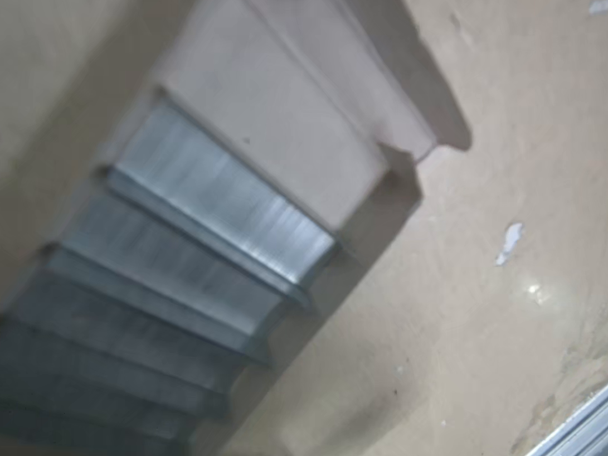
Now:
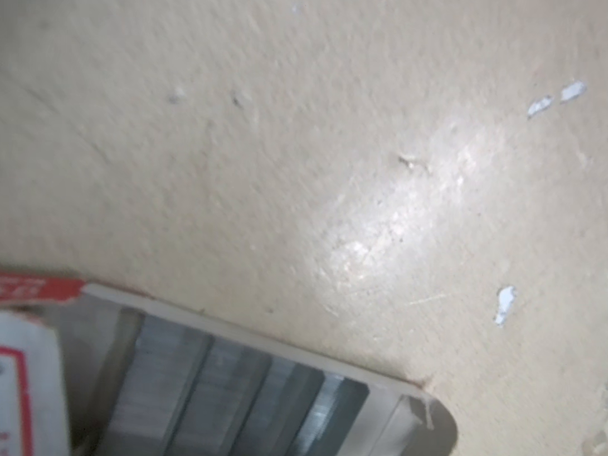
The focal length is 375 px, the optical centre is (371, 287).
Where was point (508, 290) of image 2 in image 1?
[517, 227]
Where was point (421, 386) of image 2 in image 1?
[409, 323]
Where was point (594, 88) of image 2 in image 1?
out of view
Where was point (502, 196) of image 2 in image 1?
[539, 109]
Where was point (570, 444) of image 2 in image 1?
[526, 405]
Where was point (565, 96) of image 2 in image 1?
out of view
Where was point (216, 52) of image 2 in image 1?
out of view
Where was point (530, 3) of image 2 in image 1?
out of view
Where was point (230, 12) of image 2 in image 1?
out of view
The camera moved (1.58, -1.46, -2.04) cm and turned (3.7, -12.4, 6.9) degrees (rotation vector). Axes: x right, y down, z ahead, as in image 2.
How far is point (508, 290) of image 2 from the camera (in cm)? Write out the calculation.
Match in image 1: (517, 227)
Lens distortion: small
Without the rotation = (517, 227) rotated by (-3.7, 12.4, -6.9) degrees = (610, 222)
Disparity in x = 610 - 508 = 102 px
Pixels from centre = 610 - 371 = 239 px
Depth = (focal length * move right - pixels from centre * move ahead) / disparity = (375 * 1.58 - 239 * (-2.04)) / 102 = (592.5 - (-487.56)) / 102 = 1080.06 / 102 = 10.6 cm
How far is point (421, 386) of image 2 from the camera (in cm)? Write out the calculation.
Match in image 1: (409, 323)
Lens distortion: small, but non-square pixels can throw off triangulation
Depth by eye ~ 10.7 cm
